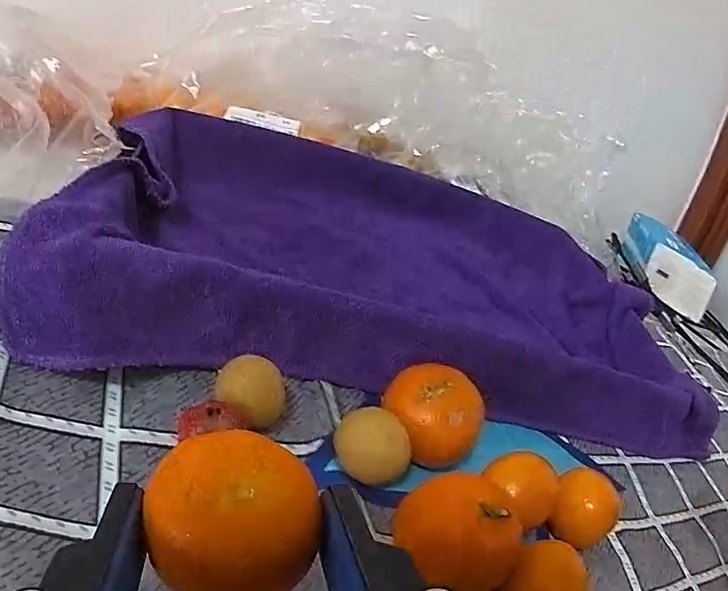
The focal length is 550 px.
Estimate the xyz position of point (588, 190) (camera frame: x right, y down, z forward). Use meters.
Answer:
(0.241, -0.112, 0.539)

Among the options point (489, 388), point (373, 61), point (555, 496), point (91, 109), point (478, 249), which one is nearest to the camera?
point (555, 496)

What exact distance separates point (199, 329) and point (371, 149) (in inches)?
11.78

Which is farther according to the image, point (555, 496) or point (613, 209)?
point (613, 209)

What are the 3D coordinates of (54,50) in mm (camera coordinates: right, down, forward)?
(-206, -183, 317)

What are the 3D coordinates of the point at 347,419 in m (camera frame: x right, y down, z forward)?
(-0.005, 0.042, 0.185)

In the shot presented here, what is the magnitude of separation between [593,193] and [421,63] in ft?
0.730

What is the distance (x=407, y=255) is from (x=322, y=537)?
0.849 feet

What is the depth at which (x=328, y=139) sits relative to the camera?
0.421 m

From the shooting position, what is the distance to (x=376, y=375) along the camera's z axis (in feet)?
0.729

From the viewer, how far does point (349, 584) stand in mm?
84

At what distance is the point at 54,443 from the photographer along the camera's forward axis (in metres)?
0.145

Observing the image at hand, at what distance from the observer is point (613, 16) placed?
533 mm

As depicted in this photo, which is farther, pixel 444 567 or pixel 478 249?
pixel 478 249

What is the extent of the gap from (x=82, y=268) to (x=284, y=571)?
123mm

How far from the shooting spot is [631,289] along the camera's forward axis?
0.357 meters

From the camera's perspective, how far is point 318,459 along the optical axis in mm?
184

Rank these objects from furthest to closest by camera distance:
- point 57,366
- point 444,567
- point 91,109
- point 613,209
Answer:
point 613,209 > point 91,109 > point 57,366 > point 444,567

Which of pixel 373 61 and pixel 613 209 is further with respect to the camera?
pixel 613 209

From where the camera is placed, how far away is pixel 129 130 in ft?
0.990

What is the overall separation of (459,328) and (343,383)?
5.3 centimetres

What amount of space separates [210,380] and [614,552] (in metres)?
0.188

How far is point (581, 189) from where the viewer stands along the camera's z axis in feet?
1.752
